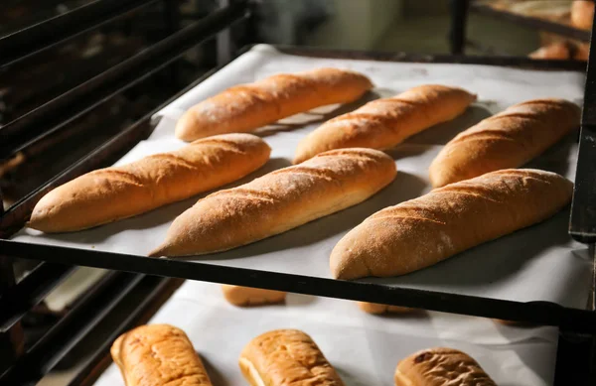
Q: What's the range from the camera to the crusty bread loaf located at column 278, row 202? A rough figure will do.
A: 0.98 metres
